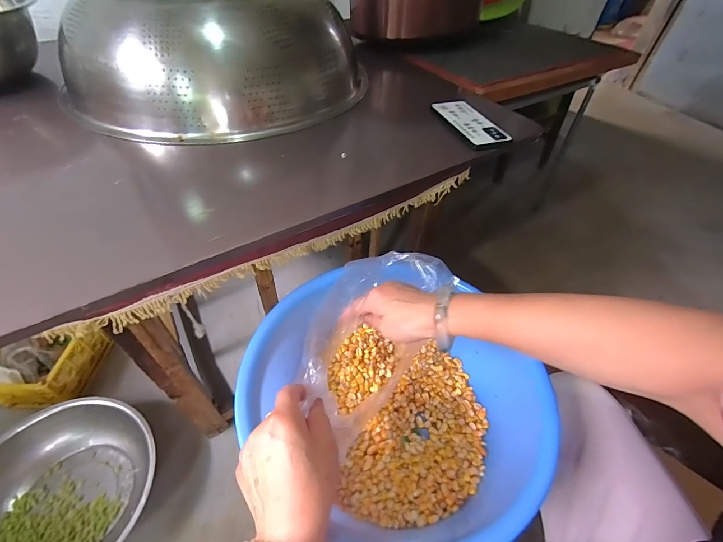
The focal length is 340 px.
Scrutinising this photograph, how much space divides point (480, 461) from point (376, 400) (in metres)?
0.141

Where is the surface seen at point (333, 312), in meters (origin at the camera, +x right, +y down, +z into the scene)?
(-0.038, 0.055, 0.456)

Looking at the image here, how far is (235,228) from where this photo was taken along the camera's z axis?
0.863 m

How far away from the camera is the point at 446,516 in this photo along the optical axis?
13.90 inches

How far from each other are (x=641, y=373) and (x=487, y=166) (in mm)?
1618

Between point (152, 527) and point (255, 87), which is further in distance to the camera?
point (152, 527)

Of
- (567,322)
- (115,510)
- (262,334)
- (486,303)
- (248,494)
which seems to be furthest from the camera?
(115,510)

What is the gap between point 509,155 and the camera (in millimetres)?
1721

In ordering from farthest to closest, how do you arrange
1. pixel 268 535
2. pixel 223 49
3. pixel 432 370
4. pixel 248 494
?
pixel 223 49 → pixel 432 370 → pixel 248 494 → pixel 268 535

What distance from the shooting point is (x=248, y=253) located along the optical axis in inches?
17.81

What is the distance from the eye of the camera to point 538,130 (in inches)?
24.52

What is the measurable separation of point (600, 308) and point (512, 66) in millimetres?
1040

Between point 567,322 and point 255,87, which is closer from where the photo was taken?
point 567,322

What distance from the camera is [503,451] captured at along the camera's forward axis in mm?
392

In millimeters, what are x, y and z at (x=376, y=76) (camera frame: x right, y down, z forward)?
(44, -550, 956)

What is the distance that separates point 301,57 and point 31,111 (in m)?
0.534

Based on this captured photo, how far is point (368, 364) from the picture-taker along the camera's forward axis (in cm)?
47.6

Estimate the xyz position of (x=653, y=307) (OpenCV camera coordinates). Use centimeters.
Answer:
(22.7, 2.8, 26.3)

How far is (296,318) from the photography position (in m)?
0.439

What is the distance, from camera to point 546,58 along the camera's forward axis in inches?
40.49

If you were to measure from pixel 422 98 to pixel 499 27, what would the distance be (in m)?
0.393

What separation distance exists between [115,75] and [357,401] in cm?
58.1
